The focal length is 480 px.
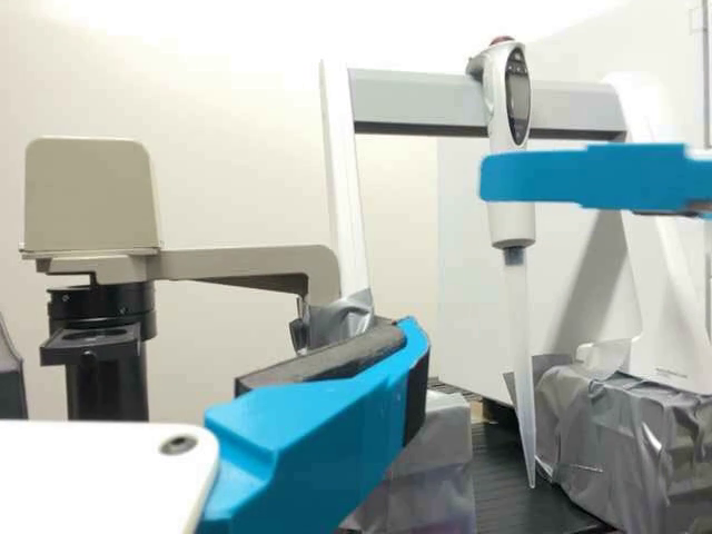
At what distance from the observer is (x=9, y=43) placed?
834mm

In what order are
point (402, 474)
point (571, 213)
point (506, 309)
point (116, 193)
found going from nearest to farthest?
point (116, 193)
point (402, 474)
point (571, 213)
point (506, 309)

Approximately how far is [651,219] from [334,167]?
0.274 metres

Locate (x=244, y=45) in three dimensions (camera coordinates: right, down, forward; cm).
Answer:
(-20.9, -41.7, 91.7)

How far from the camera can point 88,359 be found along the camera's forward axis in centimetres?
24.8

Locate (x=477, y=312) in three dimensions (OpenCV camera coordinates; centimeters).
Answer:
(16.5, 6.1, 66.1)

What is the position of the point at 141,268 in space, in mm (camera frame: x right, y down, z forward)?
(-133, 1, 304)

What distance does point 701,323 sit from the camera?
390 mm

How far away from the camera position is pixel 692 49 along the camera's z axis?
16.34 inches

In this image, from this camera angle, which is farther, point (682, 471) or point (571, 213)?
point (571, 213)

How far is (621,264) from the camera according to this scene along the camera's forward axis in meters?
0.484

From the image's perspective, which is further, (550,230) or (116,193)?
(550,230)

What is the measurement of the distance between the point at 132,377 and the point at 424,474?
0.678ft

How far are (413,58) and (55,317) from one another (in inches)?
34.55

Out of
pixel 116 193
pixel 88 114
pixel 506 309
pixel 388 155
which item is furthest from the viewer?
pixel 388 155

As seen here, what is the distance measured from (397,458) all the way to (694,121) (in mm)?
372

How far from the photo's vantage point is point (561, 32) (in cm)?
53.4

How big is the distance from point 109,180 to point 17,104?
734 mm

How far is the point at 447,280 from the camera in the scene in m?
0.717

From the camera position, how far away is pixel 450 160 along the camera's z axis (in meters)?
0.719

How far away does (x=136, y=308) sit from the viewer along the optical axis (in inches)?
12.16

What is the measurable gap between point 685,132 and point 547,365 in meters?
0.254

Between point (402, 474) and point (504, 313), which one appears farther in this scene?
point (504, 313)
